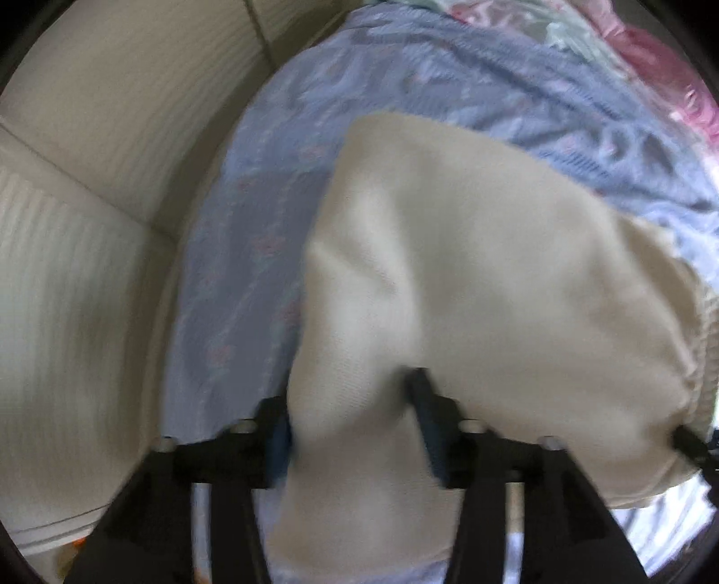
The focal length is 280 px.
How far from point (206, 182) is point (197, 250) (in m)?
0.732

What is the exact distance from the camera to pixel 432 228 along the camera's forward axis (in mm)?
113

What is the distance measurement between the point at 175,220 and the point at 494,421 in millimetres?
872

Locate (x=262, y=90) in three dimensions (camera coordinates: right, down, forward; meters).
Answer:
(-0.113, -0.258, 0.244)

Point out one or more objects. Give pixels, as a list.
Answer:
- pale ribbed wall panel (89, 224)

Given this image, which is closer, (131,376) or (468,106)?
(468,106)

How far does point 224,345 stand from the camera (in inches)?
7.09

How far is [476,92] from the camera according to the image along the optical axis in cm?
17.2

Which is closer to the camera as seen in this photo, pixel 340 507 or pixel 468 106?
pixel 340 507

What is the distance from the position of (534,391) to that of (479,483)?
0.069 m

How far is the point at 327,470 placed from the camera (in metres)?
0.094

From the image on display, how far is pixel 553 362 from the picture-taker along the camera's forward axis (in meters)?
0.101

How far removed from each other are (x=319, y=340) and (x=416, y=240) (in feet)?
0.192

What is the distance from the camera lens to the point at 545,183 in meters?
0.103

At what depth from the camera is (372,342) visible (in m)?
0.107

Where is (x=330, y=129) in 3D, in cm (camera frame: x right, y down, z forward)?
(-2.0, -14.0, 18.9)

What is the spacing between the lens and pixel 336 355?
101 millimetres
